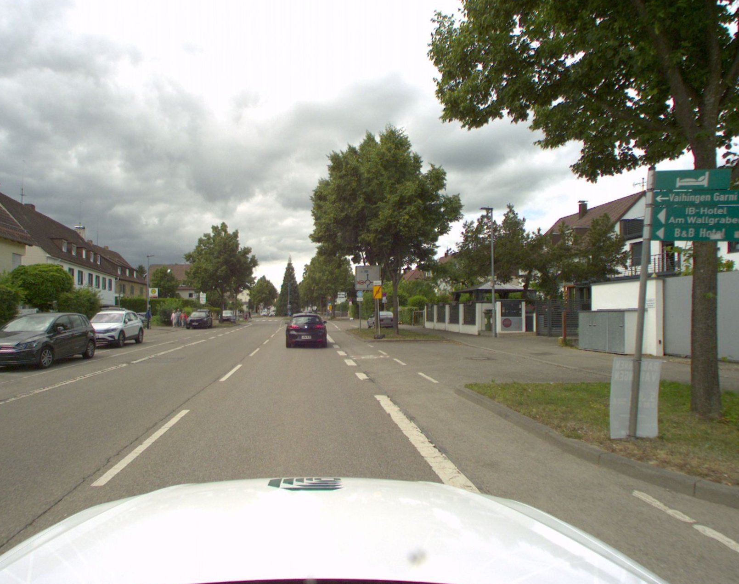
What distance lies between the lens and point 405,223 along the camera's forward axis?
21383 mm

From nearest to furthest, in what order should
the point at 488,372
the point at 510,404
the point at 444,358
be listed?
1. the point at 510,404
2. the point at 488,372
3. the point at 444,358

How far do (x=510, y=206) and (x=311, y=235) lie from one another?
38.3 feet

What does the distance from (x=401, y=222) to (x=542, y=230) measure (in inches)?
311

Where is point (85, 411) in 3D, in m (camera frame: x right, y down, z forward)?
(-4.31, 1.78, 6.10)

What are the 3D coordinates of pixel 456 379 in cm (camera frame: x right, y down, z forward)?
(181, 189, 1003)

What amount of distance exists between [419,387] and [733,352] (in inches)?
315

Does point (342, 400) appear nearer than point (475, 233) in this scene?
Yes

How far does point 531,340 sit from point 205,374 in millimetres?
13936

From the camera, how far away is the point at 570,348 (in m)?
16.0

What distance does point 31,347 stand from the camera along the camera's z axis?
10658 millimetres

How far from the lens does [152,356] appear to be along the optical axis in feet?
46.3

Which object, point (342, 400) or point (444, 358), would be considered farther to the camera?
point (444, 358)

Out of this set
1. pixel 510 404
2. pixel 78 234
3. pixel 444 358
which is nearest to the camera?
pixel 510 404

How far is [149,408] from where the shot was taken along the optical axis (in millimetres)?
6486

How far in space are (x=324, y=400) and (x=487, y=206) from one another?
17.1 meters

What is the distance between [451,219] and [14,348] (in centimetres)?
1920

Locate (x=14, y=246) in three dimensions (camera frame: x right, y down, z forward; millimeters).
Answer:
(-21792, -2816, 24336)

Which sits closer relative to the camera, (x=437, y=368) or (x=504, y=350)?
(x=437, y=368)

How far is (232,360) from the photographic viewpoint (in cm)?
1312

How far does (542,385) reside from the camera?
8.49 m

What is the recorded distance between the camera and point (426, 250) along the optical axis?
2538 cm

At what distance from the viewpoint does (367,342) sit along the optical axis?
21321 millimetres
